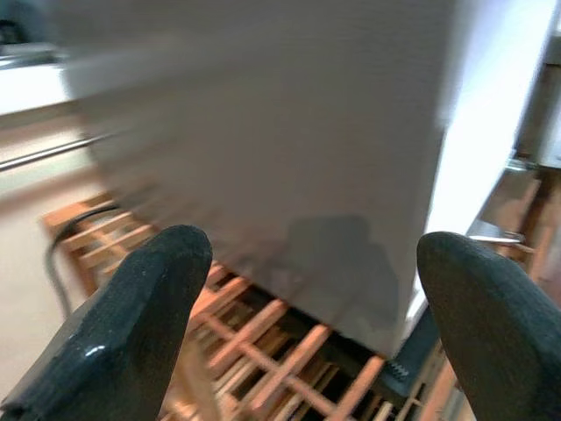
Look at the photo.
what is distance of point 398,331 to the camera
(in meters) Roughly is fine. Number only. 0.26
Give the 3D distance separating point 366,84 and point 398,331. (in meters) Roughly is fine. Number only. 0.18
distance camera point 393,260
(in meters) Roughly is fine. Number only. 0.23
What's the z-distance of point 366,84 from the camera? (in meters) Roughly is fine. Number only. 0.18
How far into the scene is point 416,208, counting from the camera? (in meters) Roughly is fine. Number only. 0.20
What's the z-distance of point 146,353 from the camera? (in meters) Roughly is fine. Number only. 0.06
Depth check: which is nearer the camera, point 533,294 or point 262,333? point 533,294
